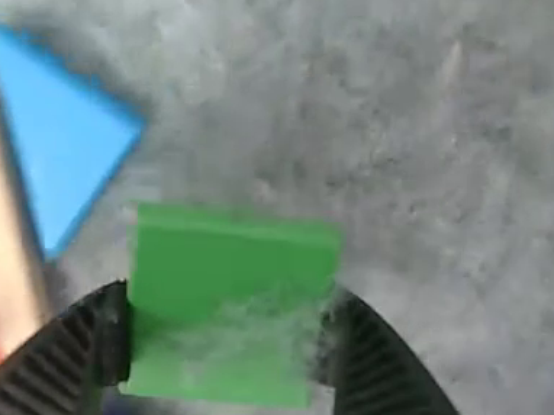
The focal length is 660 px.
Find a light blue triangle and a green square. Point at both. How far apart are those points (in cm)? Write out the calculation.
Light blue triangle: at (64, 137), depth ≈ 13.3 cm
Green square: at (229, 274), depth ≈ 12.3 cm
Offset across the image ≈ 4.2 cm
Depth offset = 13.3 − 12.3 = 1.0 cm
Total distance = √(offset across the image² + depth offset²) = √(4.2² + 1.0²) = 4.3 cm
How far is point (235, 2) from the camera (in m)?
0.132
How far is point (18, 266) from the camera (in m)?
0.140
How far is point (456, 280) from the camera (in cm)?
14.8
